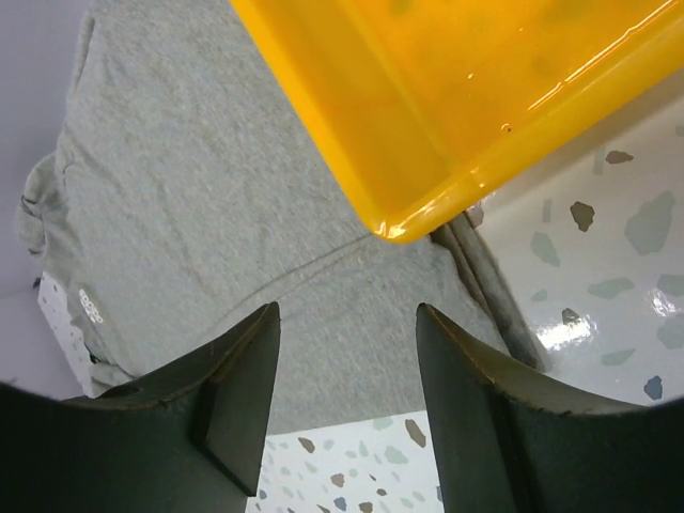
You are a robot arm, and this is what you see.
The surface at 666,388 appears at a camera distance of 171 mm.
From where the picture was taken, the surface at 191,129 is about 328 mm away.
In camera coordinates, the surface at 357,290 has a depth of 266 mm.
